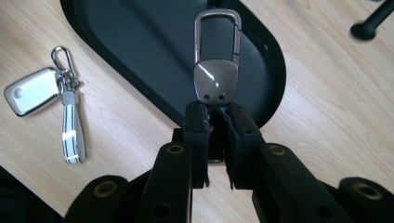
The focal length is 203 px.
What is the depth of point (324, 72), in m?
0.271
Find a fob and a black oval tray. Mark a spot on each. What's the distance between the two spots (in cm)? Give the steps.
Fob: pixel (30, 90), depth: about 23.9 cm
Black oval tray: pixel (140, 47), depth: about 25.4 cm
Offset in the image plane: about 14.0 cm
Depth offset = 25.4 - 23.9 = 1.5 cm
Straight-line distance = sqrt(offset in the image plane^2 + depth offset^2) = sqrt(14.0^2 + 1.5^2) = 14.1 cm
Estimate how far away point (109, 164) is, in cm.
26.1
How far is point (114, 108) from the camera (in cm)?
25.8
